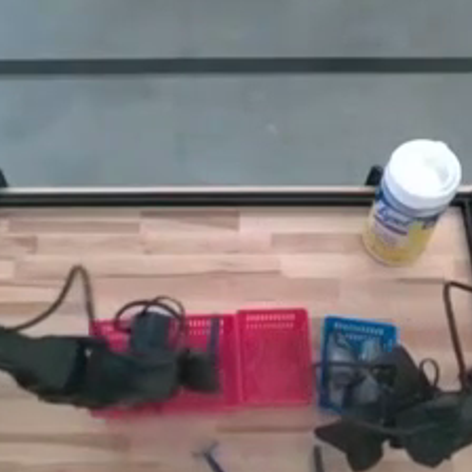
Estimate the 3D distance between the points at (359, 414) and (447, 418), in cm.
11.4
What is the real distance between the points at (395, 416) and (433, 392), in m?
0.050
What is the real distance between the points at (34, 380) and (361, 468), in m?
0.379
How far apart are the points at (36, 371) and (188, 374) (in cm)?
19.7
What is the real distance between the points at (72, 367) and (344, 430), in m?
0.322
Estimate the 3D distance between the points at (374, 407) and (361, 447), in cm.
14.4
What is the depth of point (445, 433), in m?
0.658
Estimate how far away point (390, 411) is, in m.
0.779
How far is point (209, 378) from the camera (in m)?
0.842
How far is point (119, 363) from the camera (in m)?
0.764
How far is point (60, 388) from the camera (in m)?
0.777
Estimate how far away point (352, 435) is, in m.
0.737
